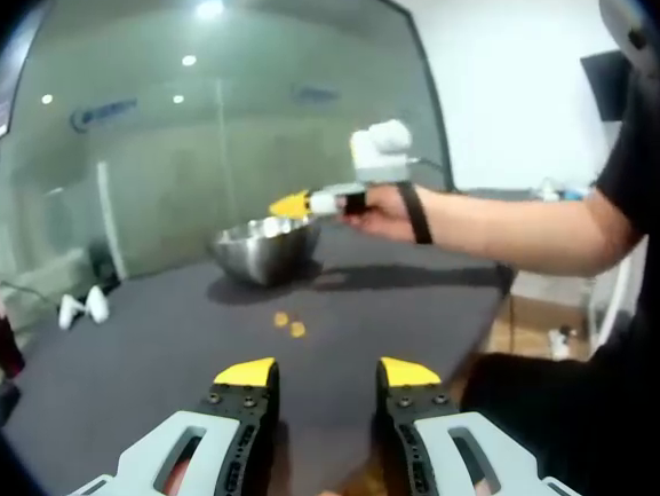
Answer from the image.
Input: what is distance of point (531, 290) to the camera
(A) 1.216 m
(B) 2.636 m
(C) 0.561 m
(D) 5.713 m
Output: (A) 1.216 m
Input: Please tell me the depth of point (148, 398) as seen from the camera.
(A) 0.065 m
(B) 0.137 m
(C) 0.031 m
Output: (B) 0.137 m
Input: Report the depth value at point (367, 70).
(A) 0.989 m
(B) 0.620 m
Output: (A) 0.989 m
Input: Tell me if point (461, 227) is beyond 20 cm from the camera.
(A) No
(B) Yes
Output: (B) Yes
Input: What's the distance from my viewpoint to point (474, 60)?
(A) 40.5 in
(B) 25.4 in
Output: (A) 40.5 in
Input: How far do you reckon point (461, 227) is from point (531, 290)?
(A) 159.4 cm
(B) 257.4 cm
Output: (A) 159.4 cm
